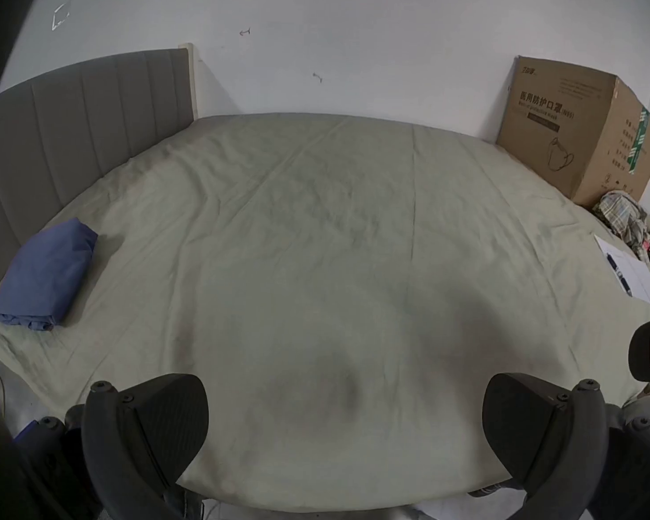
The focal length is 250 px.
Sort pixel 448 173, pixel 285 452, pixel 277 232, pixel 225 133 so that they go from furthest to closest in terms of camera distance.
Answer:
pixel 225 133
pixel 448 173
pixel 277 232
pixel 285 452

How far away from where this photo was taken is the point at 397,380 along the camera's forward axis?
193 millimetres

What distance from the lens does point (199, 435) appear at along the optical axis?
7.0cm

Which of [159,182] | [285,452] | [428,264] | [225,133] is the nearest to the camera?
[285,452]

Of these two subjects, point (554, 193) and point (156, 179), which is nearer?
point (156, 179)

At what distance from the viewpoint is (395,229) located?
1.152ft

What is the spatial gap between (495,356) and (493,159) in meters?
0.813

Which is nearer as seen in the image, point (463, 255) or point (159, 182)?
point (463, 255)

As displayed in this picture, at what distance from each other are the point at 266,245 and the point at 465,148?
0.830m

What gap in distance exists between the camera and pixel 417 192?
17.49 inches

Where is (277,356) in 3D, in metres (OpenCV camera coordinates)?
(-0.042, 0.084, 0.207)

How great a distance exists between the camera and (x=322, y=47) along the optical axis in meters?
0.810

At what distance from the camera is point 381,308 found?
0.249 meters

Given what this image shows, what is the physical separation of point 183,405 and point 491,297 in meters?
0.315

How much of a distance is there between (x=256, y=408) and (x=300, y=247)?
0.641ft

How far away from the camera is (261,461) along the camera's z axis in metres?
0.140

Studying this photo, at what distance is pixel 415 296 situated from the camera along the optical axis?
26.2cm

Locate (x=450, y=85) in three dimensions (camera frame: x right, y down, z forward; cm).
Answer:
(55.4, -79.6, 86.2)

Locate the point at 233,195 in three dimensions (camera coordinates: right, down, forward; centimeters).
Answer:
(-15.8, -10.9, 40.6)

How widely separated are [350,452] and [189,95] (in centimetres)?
129.8

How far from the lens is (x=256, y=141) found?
642 millimetres

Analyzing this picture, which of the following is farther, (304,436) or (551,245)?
(551,245)

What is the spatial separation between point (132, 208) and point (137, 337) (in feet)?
0.973
